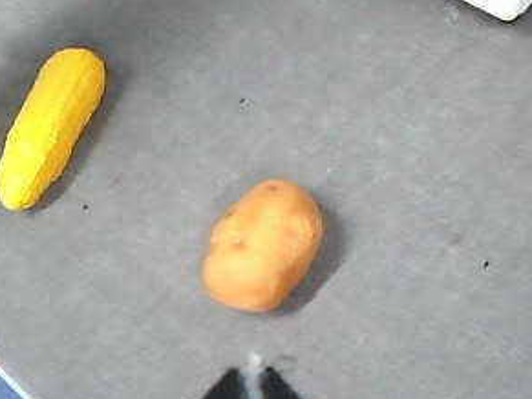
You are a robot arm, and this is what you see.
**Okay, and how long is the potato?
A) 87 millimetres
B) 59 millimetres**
A)

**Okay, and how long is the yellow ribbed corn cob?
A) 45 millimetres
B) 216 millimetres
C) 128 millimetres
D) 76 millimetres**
C)

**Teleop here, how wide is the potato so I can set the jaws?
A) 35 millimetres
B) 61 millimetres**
B)

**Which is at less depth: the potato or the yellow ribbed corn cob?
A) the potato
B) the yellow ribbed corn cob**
A)

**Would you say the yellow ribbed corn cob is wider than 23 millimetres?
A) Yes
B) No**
A)

